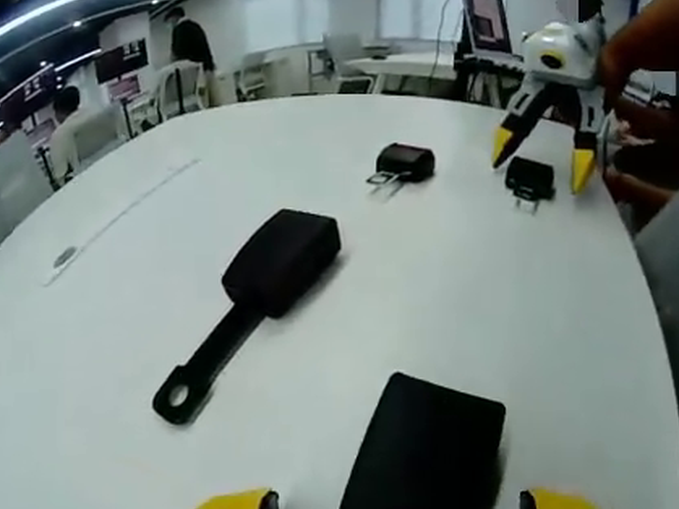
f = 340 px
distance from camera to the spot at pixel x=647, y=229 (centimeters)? ~22.9 cm
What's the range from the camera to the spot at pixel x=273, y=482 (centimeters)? ~12.3 cm
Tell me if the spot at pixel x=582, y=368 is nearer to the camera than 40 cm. Yes
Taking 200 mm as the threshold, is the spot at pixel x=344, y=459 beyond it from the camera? No
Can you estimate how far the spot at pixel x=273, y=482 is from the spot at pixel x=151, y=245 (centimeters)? ~24.9 cm
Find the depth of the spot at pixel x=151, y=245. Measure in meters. ~0.290 m
